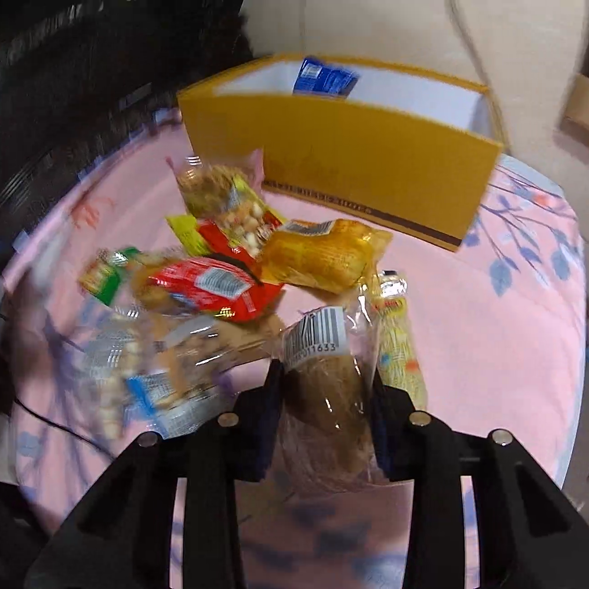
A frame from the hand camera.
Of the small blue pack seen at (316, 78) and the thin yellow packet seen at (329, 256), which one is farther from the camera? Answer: The small blue pack.
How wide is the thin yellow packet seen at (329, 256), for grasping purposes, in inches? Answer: About 2.0in.
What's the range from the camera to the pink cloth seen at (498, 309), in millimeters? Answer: About 213mm.
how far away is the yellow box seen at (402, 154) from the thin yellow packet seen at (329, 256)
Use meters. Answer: About 0.099m.
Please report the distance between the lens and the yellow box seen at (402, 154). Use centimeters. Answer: About 18.8cm.
